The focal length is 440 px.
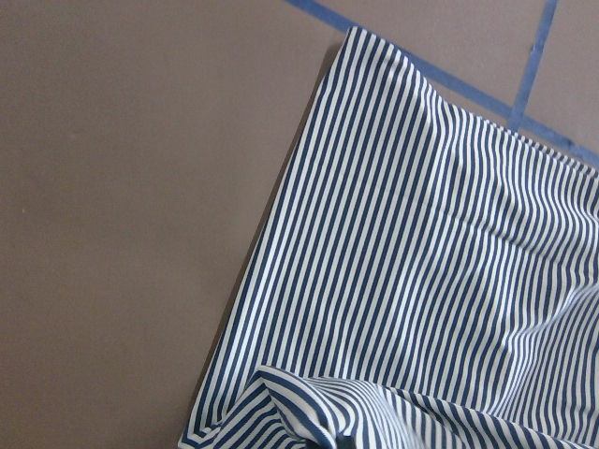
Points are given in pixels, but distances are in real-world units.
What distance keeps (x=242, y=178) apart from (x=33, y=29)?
5.73 inches

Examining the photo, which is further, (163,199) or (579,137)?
(579,137)

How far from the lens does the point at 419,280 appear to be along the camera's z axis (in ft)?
0.93

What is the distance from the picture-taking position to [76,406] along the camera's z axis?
245 millimetres

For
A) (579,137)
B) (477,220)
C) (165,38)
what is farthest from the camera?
(579,137)

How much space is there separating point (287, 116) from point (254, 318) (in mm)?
128

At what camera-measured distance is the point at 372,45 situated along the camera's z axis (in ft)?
0.92

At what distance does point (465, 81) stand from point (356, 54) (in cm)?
8.4

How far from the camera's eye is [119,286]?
0.25 meters

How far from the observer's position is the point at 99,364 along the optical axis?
0.815 ft

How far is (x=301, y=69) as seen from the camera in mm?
280

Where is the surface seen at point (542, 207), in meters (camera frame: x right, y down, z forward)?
(0.168, -0.014, 0.301)

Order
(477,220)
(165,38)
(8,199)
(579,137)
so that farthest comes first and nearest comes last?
(579,137) > (477,220) > (165,38) > (8,199)

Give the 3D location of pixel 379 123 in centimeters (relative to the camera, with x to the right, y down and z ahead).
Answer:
(5.2, -6.8, 28.2)

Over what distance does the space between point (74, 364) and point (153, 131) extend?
0.14 meters

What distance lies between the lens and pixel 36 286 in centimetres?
24.3

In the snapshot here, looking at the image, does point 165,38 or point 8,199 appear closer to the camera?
point 8,199

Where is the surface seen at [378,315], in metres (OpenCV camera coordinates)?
(0.050, 0.056, 0.276)

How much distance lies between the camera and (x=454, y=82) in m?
0.30

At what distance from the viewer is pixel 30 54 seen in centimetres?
24.7

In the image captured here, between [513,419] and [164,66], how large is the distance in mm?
319

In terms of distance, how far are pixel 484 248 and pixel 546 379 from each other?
0.10 m

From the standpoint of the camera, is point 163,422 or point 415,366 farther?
point 415,366
